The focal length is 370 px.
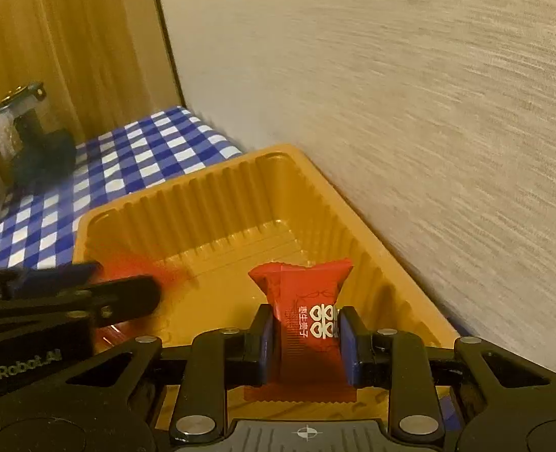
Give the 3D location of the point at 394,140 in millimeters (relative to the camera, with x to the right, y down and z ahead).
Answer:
(75, -55, 233)

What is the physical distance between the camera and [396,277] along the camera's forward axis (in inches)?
8.10

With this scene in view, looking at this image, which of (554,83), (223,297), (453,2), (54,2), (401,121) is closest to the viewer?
(554,83)

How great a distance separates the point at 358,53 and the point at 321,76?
55 millimetres

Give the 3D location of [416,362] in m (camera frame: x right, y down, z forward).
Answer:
(0.030, 0.031, 0.077)

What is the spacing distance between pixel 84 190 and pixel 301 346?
49.1 centimetres

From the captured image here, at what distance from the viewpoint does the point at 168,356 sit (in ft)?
0.28

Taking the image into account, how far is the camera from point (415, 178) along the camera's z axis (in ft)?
0.76

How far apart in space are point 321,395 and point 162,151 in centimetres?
50.0

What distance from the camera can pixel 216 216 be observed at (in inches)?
14.01

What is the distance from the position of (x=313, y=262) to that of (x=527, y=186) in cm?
19.1

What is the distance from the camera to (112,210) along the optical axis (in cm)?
32.8

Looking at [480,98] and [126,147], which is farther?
[126,147]

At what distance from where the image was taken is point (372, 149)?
0.846ft

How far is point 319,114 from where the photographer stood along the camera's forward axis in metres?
0.30

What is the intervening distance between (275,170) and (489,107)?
8.68 inches

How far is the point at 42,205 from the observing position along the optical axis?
0.51 metres

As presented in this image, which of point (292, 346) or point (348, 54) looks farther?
point (348, 54)

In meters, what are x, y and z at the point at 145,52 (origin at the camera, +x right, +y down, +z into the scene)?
(-0.249, -0.319, 0.625)

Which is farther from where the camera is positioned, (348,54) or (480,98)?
(348,54)

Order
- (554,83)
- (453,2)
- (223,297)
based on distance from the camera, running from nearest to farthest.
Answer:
(554,83) < (453,2) < (223,297)

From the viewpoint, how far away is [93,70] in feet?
1.94

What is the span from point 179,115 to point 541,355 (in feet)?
2.11
